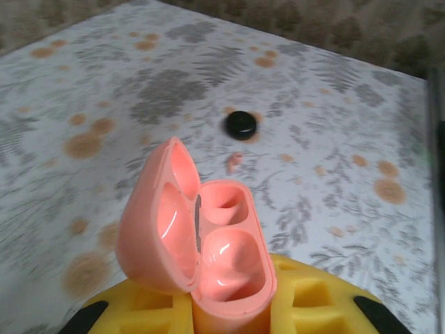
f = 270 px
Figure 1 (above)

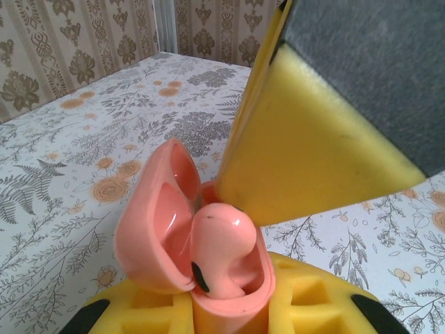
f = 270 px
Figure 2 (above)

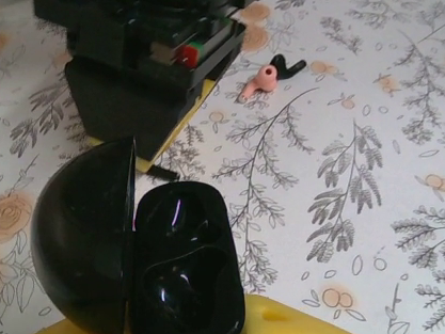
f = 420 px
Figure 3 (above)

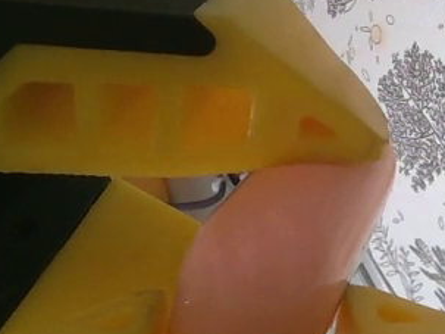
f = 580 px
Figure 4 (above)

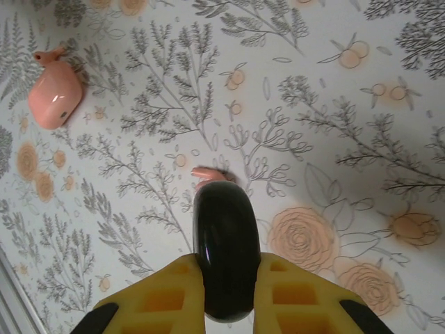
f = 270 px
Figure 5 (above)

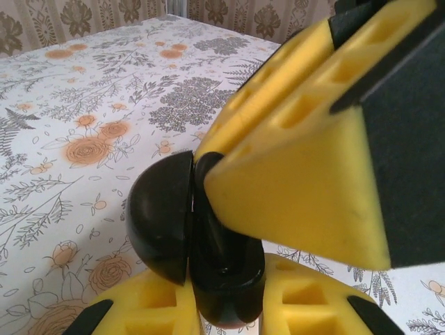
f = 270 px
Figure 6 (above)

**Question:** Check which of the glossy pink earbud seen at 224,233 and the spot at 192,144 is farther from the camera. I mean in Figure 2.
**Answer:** the spot at 192,144

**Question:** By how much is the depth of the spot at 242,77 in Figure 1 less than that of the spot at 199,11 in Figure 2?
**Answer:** 8.6 inches

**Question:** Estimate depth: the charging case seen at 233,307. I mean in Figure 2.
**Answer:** 2.5 inches

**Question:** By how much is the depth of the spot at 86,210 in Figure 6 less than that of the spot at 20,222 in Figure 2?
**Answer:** 2.8 inches

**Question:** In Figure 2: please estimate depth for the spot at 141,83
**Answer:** 23.1 inches

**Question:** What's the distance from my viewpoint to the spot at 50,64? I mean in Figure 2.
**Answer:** 20.8 inches

